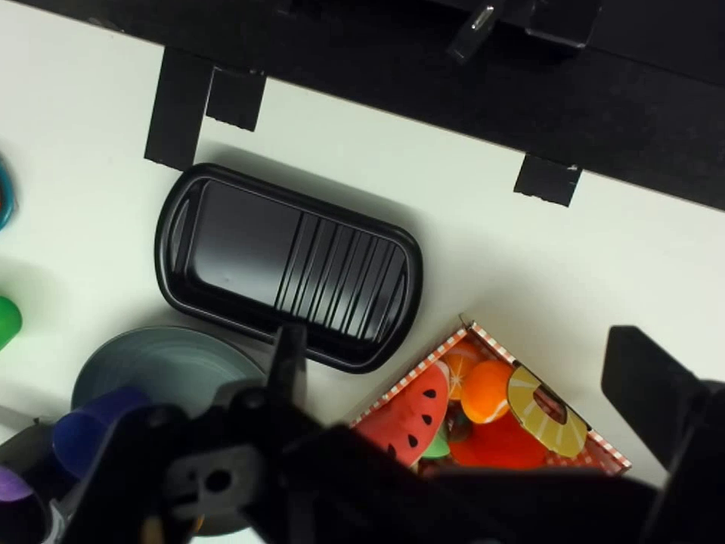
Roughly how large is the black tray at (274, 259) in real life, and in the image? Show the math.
Actual span: about 26.1 cm
Edge pixels: (158, 224), (415, 314)
Apparent span = sqrt((415 - 158)^2 + (314 - 224)^2) = 272 px
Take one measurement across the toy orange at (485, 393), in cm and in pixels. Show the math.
Actual span: about 5.2 cm
Edge pixels: (482, 423), (489, 360)
Apparent span = sqrt((489 - 482)^2 + (423 - 360)^2) = 63 px
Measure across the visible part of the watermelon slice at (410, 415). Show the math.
Actual span: about 4.6 cm
Edge pixels: (395, 395), (431, 441)
Apparent span = sqrt((431 - 395)^2 + (441 - 395)^2) = 58 px
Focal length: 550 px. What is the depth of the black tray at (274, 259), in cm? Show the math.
Depth = focal length * actual span / apparent span = 550 * 26.1 / 272 = 52.8 cm
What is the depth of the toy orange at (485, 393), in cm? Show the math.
Depth = focal length * actual span / apparent span = 550 * 5.2 / 63 = 45.4 cm
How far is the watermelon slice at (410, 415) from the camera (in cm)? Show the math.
Depth = focal length * actual span / apparent span = 550 * 4.6 / 58 = 43.6 cm
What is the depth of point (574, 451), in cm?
42.2
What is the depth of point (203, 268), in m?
0.572
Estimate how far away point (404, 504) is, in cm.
8.0
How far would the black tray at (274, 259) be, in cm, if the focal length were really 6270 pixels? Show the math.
Depth = focal length * actual span / apparent span = 6270 * 26.1 / 272 = 601.6 cm
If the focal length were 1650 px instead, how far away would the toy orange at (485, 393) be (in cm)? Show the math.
Depth = focal length * actual span / apparent span = 1650 * 5.2 / 63 = 136.2 cm
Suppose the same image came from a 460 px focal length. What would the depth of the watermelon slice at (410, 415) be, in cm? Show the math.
Depth = focal length * actual span / apparent span = 460 * 4.6 / 58 = 36.5 cm
